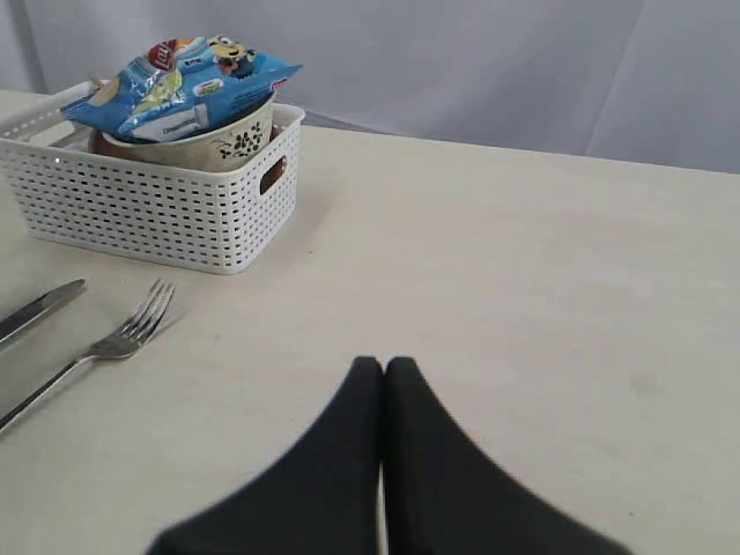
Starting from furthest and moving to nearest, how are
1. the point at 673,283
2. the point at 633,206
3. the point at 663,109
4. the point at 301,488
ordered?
the point at 663,109
the point at 633,206
the point at 673,283
the point at 301,488

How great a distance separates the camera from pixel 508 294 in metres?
0.437

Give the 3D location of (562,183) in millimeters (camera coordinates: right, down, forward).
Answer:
(199, -72, 588)

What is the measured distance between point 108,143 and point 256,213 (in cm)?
11.7

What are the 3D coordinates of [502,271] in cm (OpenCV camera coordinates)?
(10.8, 1.4, 46.2)

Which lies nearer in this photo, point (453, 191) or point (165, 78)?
point (165, 78)

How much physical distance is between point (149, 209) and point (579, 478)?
1.091 ft

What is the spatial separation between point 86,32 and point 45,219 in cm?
49.3

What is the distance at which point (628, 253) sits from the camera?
48.5 centimetres

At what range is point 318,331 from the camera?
1.308 feet

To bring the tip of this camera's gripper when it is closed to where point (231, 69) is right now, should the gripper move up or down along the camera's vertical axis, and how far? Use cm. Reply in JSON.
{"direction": "up", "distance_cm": 16.0}

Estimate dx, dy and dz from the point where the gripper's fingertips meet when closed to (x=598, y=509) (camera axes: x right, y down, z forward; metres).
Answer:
(0.116, 0.098, 0.175)

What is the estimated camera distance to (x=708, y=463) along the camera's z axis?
12.57 inches

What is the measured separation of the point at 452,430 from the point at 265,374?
0.292m

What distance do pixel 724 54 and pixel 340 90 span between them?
0.462 metres

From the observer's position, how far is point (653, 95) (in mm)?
666

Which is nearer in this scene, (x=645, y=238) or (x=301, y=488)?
(x=301, y=488)

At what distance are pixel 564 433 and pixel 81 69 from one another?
0.849 metres

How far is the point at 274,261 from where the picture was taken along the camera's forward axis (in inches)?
18.32

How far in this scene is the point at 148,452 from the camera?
0.316m

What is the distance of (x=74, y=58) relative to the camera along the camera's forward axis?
0.854 m

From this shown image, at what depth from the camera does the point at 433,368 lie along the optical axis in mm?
373

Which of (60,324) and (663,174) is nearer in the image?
(60,324)

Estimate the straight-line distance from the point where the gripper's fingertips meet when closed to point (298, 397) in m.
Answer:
0.240

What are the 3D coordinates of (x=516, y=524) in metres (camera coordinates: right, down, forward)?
(0.016, 0.029, 0.061)

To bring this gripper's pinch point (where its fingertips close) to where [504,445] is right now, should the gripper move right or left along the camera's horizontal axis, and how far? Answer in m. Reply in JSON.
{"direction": "right", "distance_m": 0.076}

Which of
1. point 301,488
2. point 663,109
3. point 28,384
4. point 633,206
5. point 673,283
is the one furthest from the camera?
point 663,109
